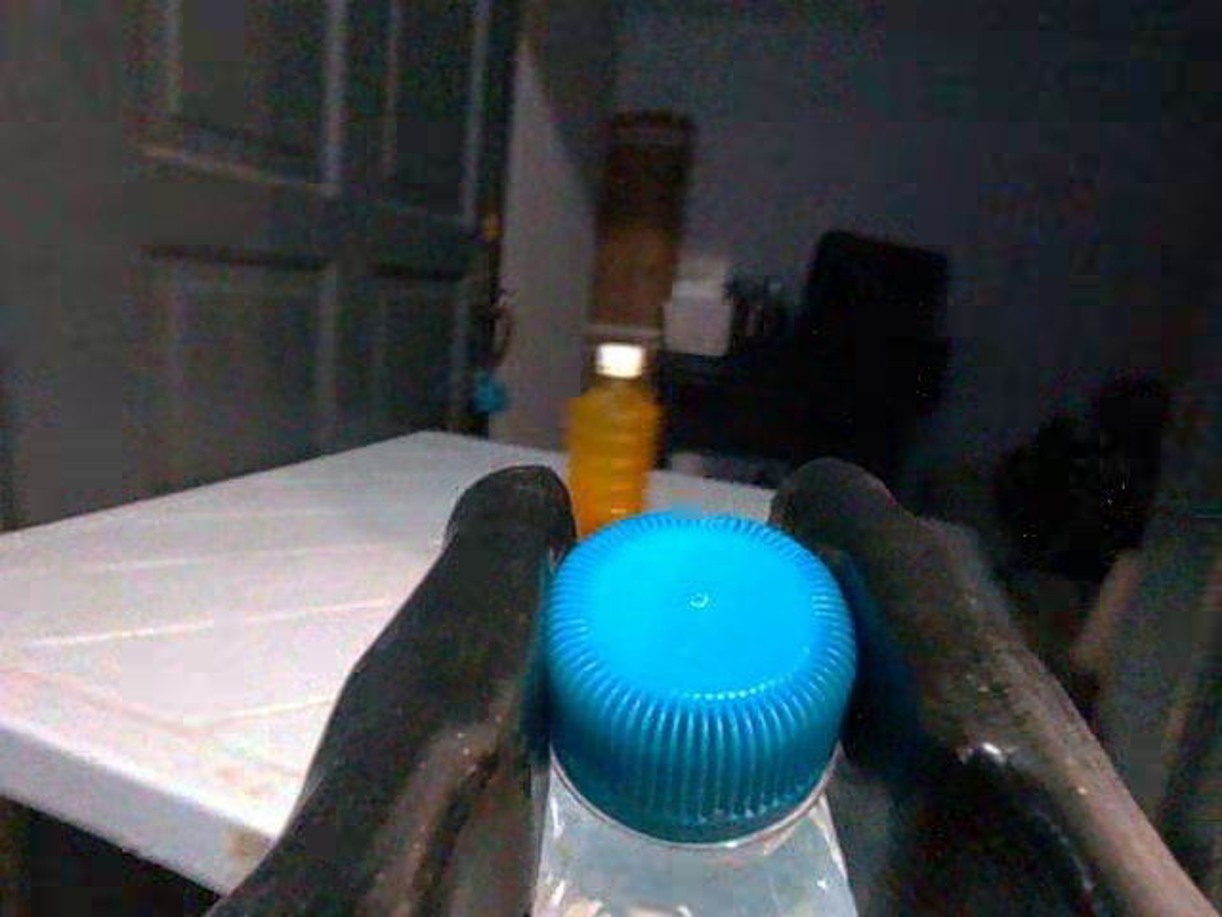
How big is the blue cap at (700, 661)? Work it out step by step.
Actual size ≈ 3.1 cm
Edge pixels: (700, 516), (700, 841)
Apparent size = 841 − 516 = 325 px
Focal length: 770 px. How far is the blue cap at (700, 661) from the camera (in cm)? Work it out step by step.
Distance from the camera = focal length × actual size ÷ apparent size = 770 × 3.1 ÷ 325 = 7.3 cm
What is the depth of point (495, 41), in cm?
124.5
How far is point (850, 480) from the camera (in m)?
0.09
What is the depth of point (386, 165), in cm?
99.9
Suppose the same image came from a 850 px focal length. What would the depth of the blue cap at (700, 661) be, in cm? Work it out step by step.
Distance from the camera = focal length × actual size ÷ apparent size = 850 × 3.1 ÷ 325 = 8.1 cm
